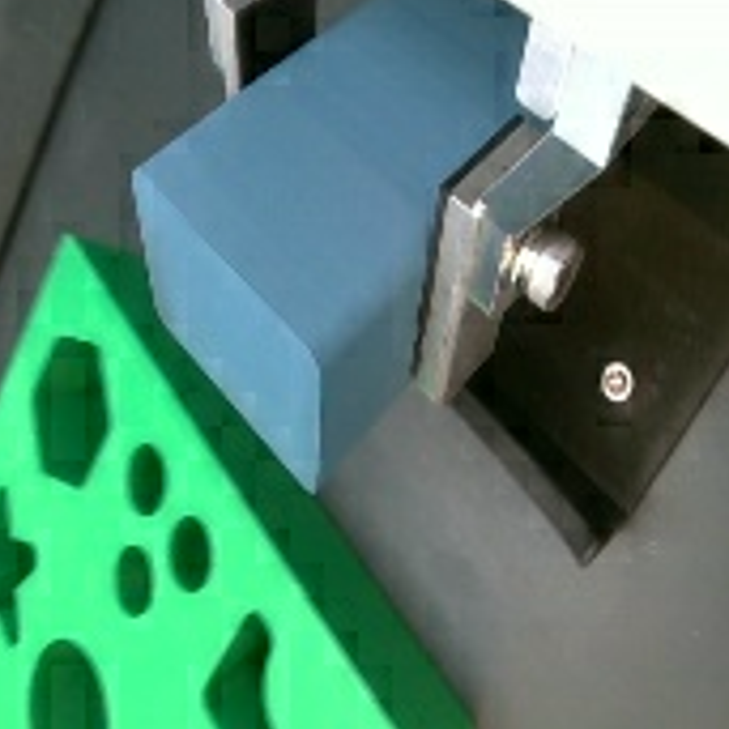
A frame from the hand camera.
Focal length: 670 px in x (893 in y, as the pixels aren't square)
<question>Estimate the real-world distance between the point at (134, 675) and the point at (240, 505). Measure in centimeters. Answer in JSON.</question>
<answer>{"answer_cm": 7.6}</answer>
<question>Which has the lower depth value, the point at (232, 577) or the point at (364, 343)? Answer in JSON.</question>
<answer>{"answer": "point at (364, 343)"}</answer>
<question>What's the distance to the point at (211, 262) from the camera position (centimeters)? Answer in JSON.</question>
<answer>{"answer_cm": 11.5}</answer>
